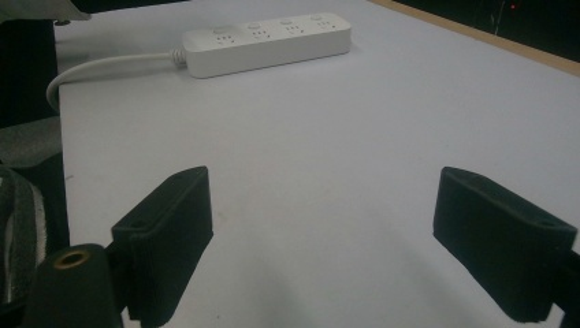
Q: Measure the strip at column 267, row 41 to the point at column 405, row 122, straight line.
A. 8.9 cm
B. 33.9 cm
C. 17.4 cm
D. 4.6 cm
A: C
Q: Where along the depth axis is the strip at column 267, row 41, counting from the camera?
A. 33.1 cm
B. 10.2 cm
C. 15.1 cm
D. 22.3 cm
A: A
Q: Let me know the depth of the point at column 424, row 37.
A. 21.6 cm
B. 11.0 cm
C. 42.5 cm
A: C
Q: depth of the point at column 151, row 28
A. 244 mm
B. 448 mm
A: B
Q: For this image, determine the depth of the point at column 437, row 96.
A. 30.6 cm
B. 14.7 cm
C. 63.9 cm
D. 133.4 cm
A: A
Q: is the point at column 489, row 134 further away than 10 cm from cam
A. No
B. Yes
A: B
